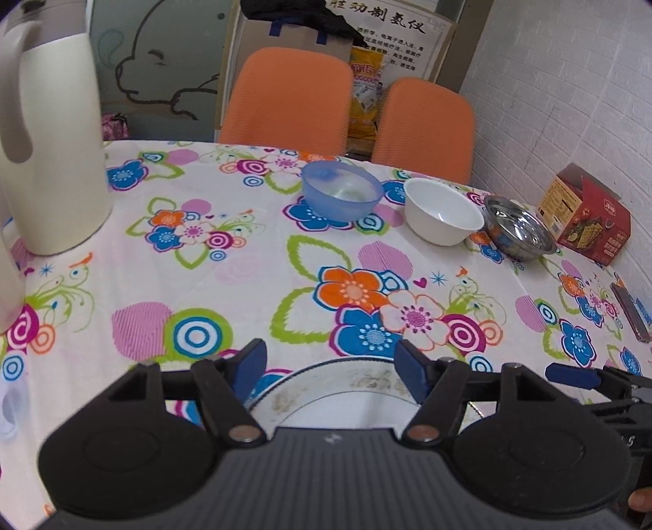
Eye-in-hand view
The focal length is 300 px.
[request] Need the closer of the stacked plates at column 346, row 391 and the point at column 345, row 273 to the camera.
[reply] stacked plates at column 346, row 391
[request] Please report the distance between the lens and the point at column 182, row 405. Report lengths in cm. Number only.
[reply] 16.7
[request] Let me check the distance from the point at column 345, row 273 to the stacked plates at column 346, row 391. Report lengths in cm. Number only.
[reply] 13.6
[request] closest to cam between the point at column 265, row 198 and the point at column 392, row 109?
[reply] point at column 265, row 198
[request] depth of the point at column 368, row 373
Report lengths in cm. Number only.
[reply] 18.7
